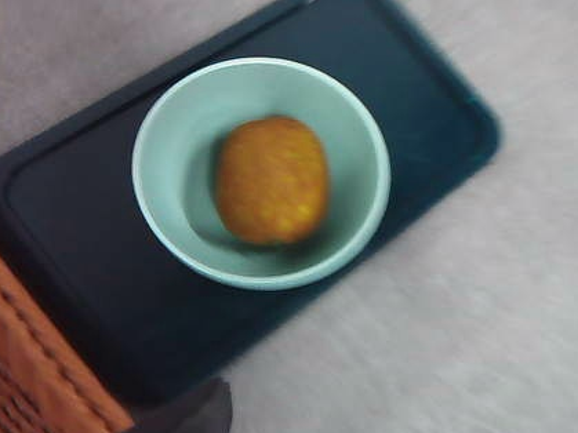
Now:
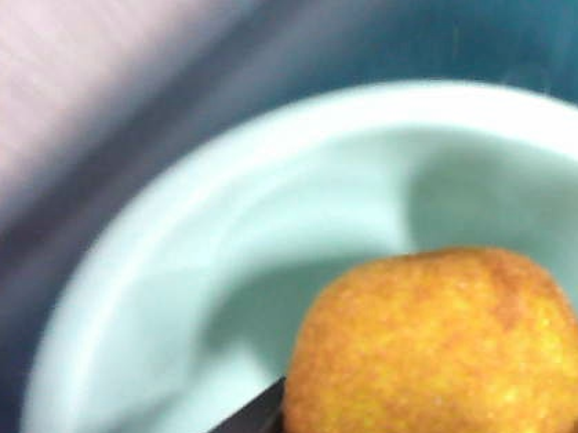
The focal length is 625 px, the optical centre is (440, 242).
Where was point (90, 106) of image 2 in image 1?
[118, 81]
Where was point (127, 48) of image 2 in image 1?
[138, 62]
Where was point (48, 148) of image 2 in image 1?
[96, 96]
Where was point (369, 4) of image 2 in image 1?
[244, 54]
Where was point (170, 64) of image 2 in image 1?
[157, 68]
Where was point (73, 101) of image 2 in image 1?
[111, 79]
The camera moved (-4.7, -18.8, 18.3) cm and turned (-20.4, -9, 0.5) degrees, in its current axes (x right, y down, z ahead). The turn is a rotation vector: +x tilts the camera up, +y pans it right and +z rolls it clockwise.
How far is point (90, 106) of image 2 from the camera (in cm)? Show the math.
Same point in image 1: (118, 81)
Lens distortion: small
With the camera's turn undone = (118, 81) rotated by (20.4, 9, -0.5) degrees = (190, -167)
Disparity in y = -167 − 106 = -273 px
Pixels from centre = -167 − 242 = -409 px
Depth = (focal length × move down − pixels from centre × move ahead) / disparity = (625 × (-18.8) − (-409) × 18.3) / (-273) = (-11750 − (-7484.7)) / (-273) = -4265.3 / (-273) = 15.6 cm
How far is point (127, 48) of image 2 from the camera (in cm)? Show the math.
Same point in image 1: (138, 62)
Lens distortion: small
With the camera's turn undone = (138, 62) rotated by (20.4, 9, -0.5) degrees = (207, -193)
Disparity in y = -193 − 48 = -241 px
Pixels from centre = -193 − 242 = -435 px
Depth = (focal length × move down − pixels from centre × move ahead) / disparity = (625 × (-18.8) − (-435) × 18.3) / (-241) = (-11750 − (-7960.5)) / (-241) = -3789.5 / (-241) = 15.7 cm
